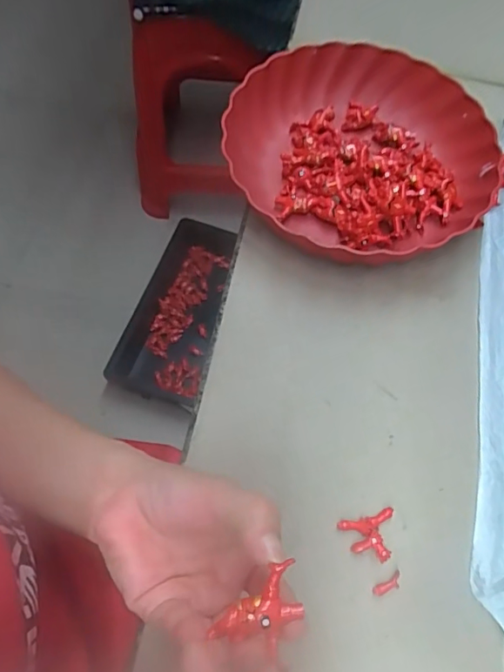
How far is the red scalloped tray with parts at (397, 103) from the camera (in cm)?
46.3
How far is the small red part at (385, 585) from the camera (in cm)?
35.0
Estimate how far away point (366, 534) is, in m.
0.35
